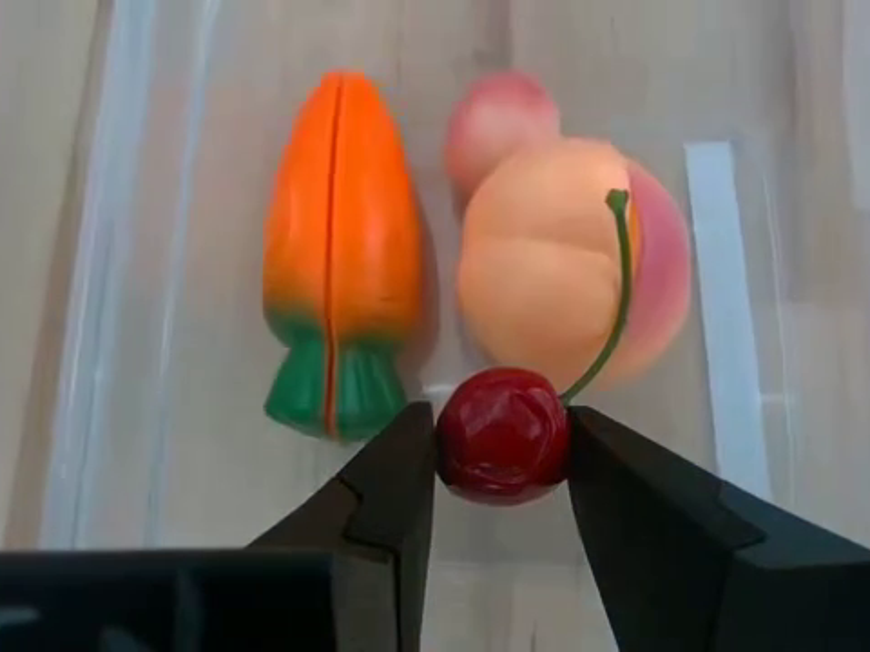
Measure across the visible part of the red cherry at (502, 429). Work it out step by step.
True size ≈ 2.3 cm
Endpoints: (502, 368), (502, 504)
Apparent size = 504 - 368 = 136 px
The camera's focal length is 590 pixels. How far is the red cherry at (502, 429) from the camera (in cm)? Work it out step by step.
Depth = focal length × true size / apparent size = 590 × 2.3 / 136 = 10.0 cm
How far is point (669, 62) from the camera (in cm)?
16.8
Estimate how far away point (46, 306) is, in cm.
17.7
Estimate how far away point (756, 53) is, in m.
0.166
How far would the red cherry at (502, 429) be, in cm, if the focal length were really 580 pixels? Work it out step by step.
Depth = focal length × true size / apparent size = 580 × 2.3 / 136 = 9.8 cm
